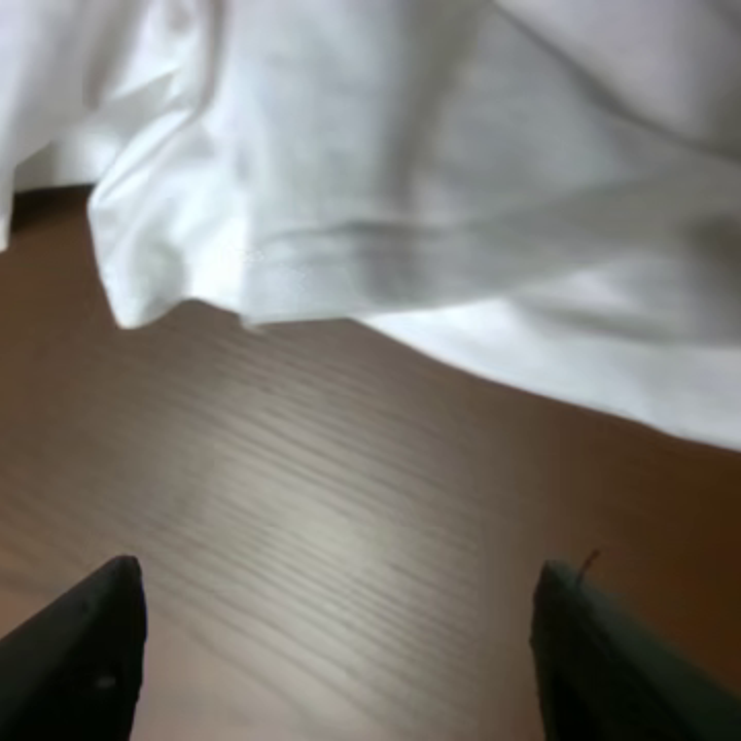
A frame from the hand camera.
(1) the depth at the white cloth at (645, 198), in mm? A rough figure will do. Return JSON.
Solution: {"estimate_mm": 177}
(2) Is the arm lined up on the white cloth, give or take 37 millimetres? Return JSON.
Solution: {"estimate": false}
